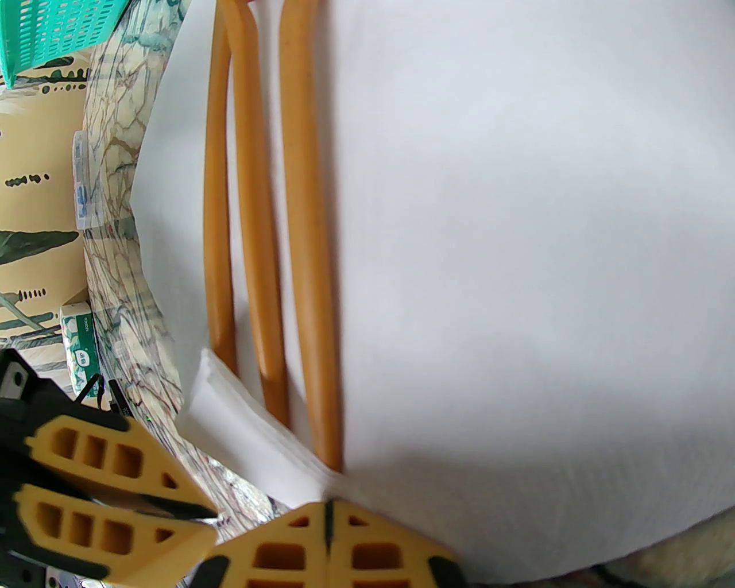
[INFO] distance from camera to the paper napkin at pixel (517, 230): 5 centimetres
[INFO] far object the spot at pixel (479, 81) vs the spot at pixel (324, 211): the spot at pixel (324, 211)
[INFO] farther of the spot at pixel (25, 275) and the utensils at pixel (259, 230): the spot at pixel (25, 275)
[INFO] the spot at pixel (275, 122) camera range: 8 centimetres
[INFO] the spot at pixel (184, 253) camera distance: 14 centimetres
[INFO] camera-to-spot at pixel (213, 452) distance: 11 centimetres
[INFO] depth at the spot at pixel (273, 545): 7 centimetres
